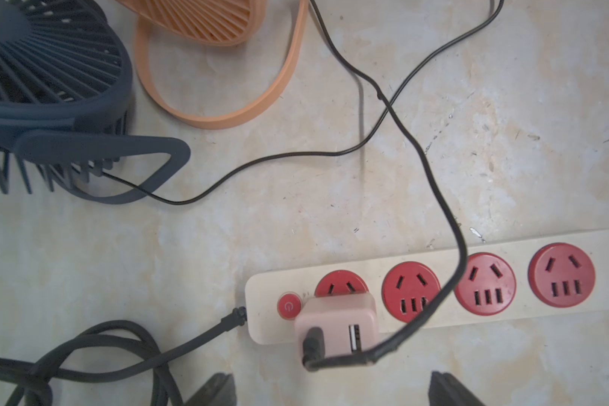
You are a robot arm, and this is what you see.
Input: Q: how far are the fingertips from the orange fan at x=218, y=22, in centimetres?
Output: 20.9 centimetres
Input: how much do i slide the jaws over and up or down so they're lined up on the dark blue desk fan at x=43, y=69
(in centimetres)
Output: left by 14.2 centimetres / up by 10.1 centimetres
